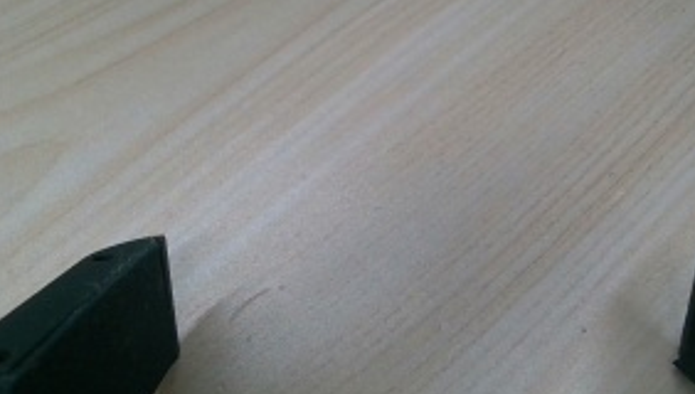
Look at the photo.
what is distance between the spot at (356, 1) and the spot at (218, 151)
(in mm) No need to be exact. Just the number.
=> 55
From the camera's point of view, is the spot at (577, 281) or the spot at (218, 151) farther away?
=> spot at (218, 151)
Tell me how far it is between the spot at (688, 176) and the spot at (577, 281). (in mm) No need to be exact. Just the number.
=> 37
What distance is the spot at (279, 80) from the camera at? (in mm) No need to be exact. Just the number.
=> 130
